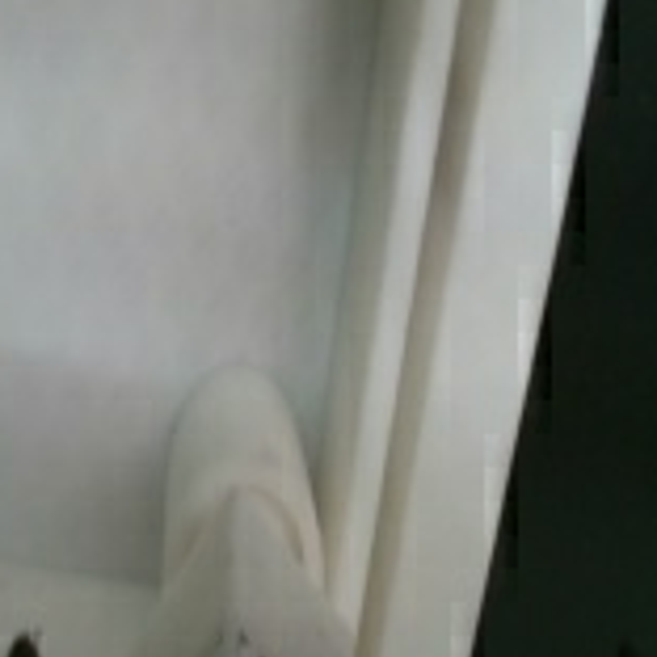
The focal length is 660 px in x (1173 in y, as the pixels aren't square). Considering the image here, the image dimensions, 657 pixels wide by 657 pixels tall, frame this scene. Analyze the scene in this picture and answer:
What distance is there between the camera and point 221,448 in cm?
13.3

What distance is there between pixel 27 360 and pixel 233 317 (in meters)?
0.046

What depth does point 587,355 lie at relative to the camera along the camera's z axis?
17.1 cm

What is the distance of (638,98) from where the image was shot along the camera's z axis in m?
0.159

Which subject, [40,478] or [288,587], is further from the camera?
[40,478]

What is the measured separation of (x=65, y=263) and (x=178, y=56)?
35mm

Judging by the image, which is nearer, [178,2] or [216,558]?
[216,558]

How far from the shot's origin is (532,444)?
17.3cm

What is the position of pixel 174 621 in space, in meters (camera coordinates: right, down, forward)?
(-0.026, 0.027, 0.109)

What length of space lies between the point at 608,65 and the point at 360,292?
66 mm

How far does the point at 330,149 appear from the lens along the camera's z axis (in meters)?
0.147

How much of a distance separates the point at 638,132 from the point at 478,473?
63 mm

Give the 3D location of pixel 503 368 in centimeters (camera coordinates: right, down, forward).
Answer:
(3.5, 0.5, 13.6)

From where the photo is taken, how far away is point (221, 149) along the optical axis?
5.60 inches

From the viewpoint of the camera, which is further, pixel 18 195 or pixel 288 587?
pixel 18 195

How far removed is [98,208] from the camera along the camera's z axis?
14.0cm

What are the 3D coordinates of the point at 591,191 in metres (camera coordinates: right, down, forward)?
(0.062, -0.018, 0.162)

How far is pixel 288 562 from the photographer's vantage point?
11.9 cm

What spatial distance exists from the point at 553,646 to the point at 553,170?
3.61 inches

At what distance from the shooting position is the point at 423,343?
0.432 ft
